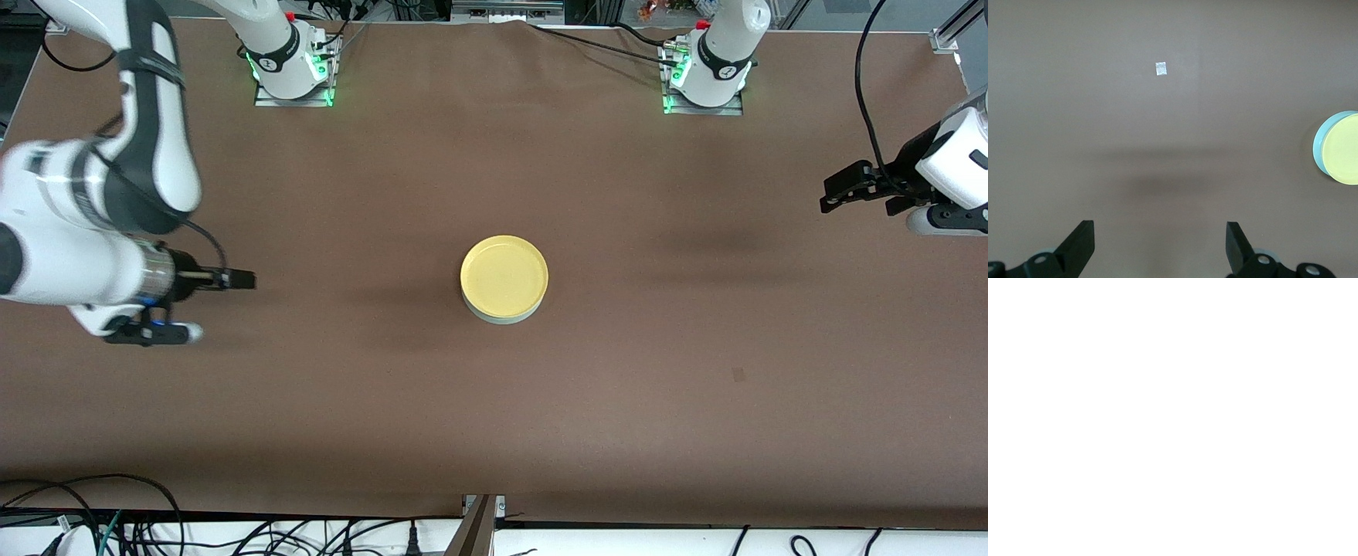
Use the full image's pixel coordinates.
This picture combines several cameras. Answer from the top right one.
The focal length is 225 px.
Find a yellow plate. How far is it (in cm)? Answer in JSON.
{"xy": [1344, 149], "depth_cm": 55.7}
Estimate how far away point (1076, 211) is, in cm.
59.9
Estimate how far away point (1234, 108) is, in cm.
56.3
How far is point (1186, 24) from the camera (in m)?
0.52
